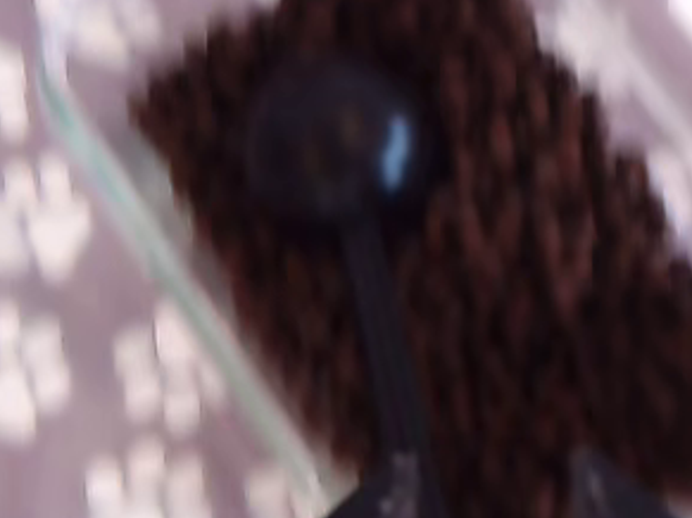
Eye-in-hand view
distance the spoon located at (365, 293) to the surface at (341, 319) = 0.017 metres.
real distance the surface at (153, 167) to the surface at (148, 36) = 0.039 metres.
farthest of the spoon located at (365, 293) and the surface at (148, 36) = The surface at (148, 36).
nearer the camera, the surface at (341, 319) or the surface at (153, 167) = The surface at (341, 319).
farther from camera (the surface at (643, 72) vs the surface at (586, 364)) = The surface at (643, 72).
